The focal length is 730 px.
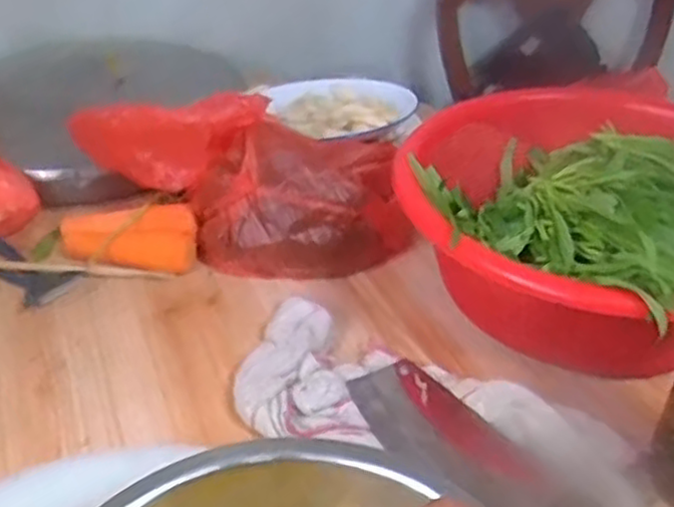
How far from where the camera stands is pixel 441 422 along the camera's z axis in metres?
0.572

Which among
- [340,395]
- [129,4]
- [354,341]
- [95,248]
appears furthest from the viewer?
[129,4]

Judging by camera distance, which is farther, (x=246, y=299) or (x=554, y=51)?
(x=554, y=51)

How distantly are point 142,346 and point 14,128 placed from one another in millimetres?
470

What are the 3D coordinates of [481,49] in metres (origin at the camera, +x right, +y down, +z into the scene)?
(0.246, -0.345, 1.236)

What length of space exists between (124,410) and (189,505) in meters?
0.172

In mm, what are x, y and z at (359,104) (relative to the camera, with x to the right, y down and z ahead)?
(28, -187, 920)

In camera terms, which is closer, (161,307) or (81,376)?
(81,376)

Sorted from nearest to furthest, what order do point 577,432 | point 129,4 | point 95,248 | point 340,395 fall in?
point 577,432
point 340,395
point 95,248
point 129,4

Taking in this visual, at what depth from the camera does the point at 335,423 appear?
574 mm

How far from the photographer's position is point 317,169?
0.731 meters

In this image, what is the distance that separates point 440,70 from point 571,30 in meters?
0.222

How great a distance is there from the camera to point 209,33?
4.103ft

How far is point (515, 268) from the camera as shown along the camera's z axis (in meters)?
0.549

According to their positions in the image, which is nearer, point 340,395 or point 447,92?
point 340,395

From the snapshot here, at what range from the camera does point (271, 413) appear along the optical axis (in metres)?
0.575

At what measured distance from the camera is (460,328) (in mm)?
677

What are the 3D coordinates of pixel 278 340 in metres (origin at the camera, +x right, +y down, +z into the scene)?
(-0.053, 0.079, 0.658)

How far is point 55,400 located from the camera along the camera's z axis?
0.623 metres

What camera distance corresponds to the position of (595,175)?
58.5 cm

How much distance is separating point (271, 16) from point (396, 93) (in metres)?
0.425

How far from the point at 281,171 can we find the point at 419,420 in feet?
0.952

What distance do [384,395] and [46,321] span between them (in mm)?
341
